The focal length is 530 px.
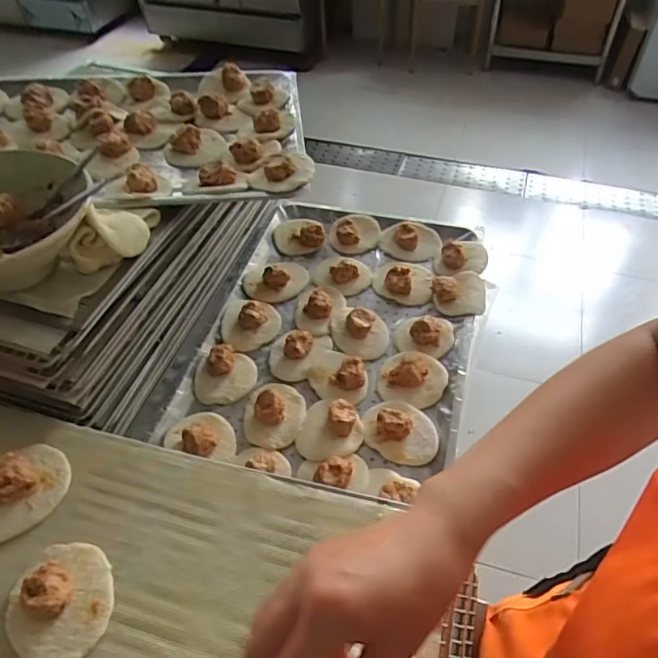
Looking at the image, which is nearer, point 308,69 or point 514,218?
point 514,218

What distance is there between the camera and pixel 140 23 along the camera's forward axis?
2449 millimetres

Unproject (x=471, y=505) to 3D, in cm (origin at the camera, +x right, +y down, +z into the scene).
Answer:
(7.8, 9.6, 28.5)

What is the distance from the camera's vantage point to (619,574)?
250 millimetres

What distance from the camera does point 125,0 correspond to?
237.0 cm

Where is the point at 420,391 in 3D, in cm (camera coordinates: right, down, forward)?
(12.7, 8.6, 72.4)

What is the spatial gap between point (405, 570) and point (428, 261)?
2.276ft

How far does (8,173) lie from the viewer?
0.619m

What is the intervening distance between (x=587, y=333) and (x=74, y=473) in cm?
171.1

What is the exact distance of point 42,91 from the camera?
2.640 ft

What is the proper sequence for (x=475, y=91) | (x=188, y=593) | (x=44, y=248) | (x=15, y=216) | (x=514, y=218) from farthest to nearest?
(x=475, y=91) → (x=514, y=218) → (x=15, y=216) → (x=44, y=248) → (x=188, y=593)

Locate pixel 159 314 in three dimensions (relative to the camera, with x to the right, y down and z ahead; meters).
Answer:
(-0.217, -0.018, 0.703)

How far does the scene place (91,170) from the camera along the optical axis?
717 millimetres

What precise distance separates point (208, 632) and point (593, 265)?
196.4 centimetres

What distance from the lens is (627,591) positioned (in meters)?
0.236

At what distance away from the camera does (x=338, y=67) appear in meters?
2.627

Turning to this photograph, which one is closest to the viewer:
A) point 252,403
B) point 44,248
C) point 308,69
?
point 44,248

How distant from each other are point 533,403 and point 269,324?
1.709ft

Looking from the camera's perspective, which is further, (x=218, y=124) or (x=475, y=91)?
(x=475, y=91)

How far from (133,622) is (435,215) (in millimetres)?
2168

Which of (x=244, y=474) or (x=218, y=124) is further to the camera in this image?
(x=218, y=124)

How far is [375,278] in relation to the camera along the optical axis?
2.841 ft

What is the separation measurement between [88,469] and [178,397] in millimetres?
181
